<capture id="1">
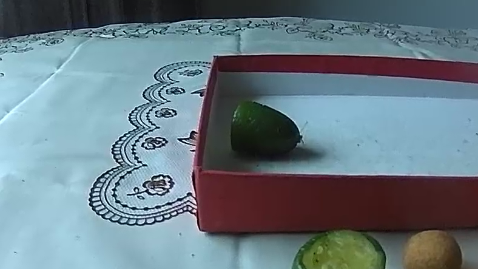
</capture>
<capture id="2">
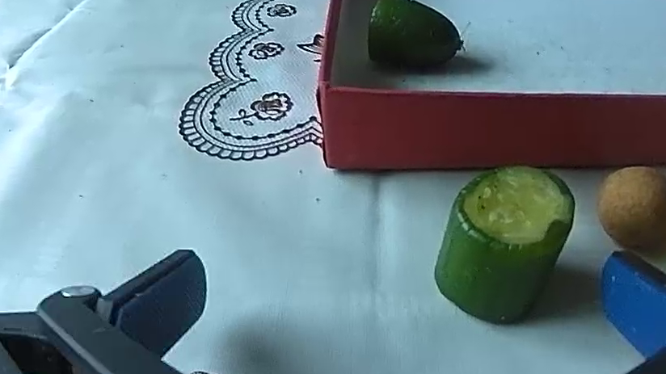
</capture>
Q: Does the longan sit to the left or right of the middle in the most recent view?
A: right
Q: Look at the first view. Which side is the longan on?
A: right
